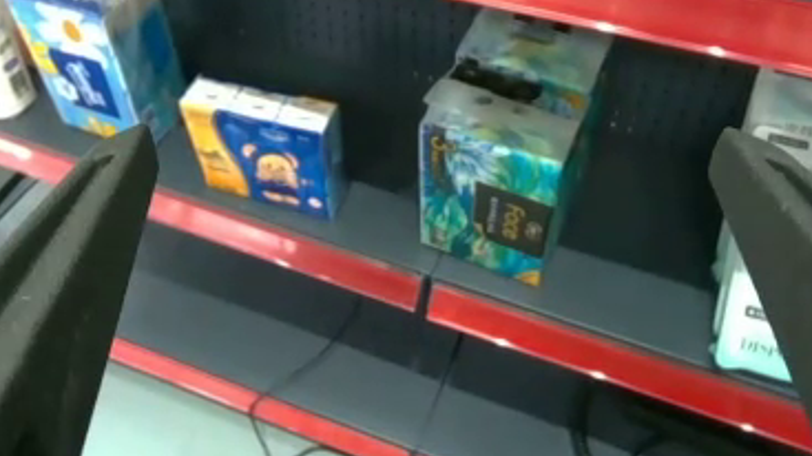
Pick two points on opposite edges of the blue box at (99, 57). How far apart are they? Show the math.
True span ≈ 14.9 cm
Edge pixels: (42, 75), (169, 37)
Span in pixels = √((169 − 42)² + (75 − 37)²) = 133 px
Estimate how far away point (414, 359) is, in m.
1.035
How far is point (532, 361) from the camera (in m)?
1.039
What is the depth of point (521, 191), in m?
0.634
